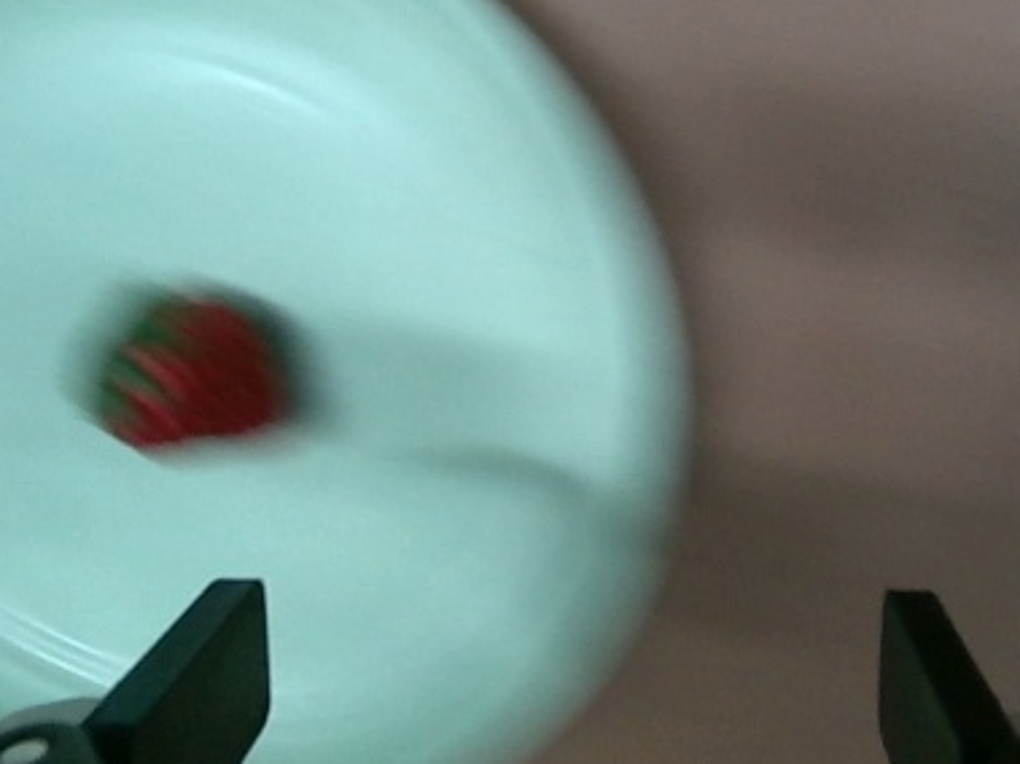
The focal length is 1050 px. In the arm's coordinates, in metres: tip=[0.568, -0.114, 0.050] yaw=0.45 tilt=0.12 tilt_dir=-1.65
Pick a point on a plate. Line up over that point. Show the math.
Plate: at (391, 216)
Spot straight below the gripper: (598, 540)
Gap right in the image ≈ -0.039 m
Gap up in the image ≈ 0.062 m
Image right, in the arm's axes = (cos(yaw), sin(yaw)) = (cos(0.45), sin(0.45)) = (0.900, 0.435)
Image up, in the arm's axes = (-sin(yaw), cos(yaw)) = (-0.435, 0.900)
Move = gap right * image right + gap up * image up = -0.039 * (0.900, 0.435) + 0.062 * (-0.435, 0.900) = (-0.062, 0.039) m
Target = tip + move = (0.568, -0.114) + (-0.062, 0.039) = (0.506, -0.075) m
Length of the move = sqrt((-0.062)^2 + 0.039^2) = 0.073 m
Lined up to begin with (within 0.02 m)? 0.073 >= 0.02, so no
